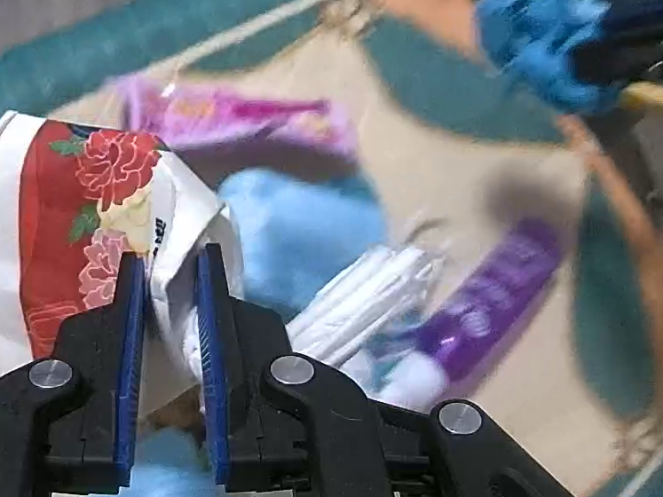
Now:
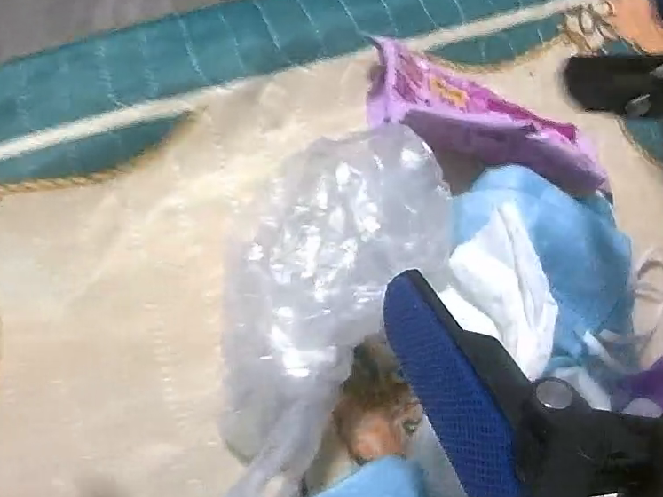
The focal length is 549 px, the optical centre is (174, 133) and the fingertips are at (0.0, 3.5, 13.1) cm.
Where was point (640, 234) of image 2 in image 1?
[406, 199]
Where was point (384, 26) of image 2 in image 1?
[136, 55]
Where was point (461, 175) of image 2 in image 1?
[213, 179]
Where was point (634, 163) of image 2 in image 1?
[400, 131]
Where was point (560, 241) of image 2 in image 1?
[300, 229]
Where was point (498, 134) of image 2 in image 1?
[238, 142]
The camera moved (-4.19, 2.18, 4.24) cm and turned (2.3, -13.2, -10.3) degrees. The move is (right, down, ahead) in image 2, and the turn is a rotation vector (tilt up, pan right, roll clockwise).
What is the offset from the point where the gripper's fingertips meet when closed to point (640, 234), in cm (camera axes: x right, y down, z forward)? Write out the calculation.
In image 1: (406, 199)
Lens distortion: too large to triangulate
Depth ~ 17.0 cm
Right of the camera ~ 20.2 cm
Down from the camera ~ 4.4 cm
From the fingertips = (right, down, depth) - fingertips = (20.2, 4.4, 17.0) - (0.0, 3.5, 13.1) = (20.2, 0.9, 3.9) cm
Between the fingers? no
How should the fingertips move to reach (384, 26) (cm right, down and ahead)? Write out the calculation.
In image 1: (136, 55)
Lens distortion: too large to triangulate
Depth ~ 23.5 cm
Right of the camera ~ 9.6 cm
Down from the camera ~ -4.9 cm
From the fingertips = (right, down, depth) - fingertips = (9.6, -4.9, 23.5) - (0.0, 3.5, 13.1) = (9.6, -8.4, 10.4) cm
Between the fingers? no
